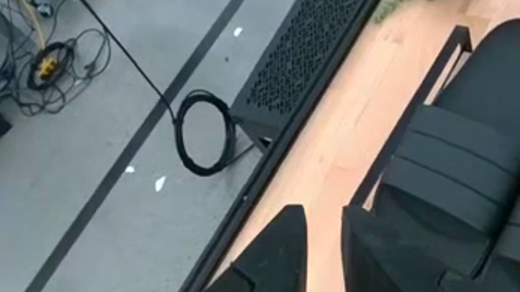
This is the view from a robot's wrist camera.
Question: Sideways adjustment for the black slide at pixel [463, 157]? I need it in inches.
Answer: right by 4.4 inches

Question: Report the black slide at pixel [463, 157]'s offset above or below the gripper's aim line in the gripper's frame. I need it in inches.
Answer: down by 2.6 inches

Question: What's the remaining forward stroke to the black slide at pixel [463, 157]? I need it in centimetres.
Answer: about 21.2 centimetres

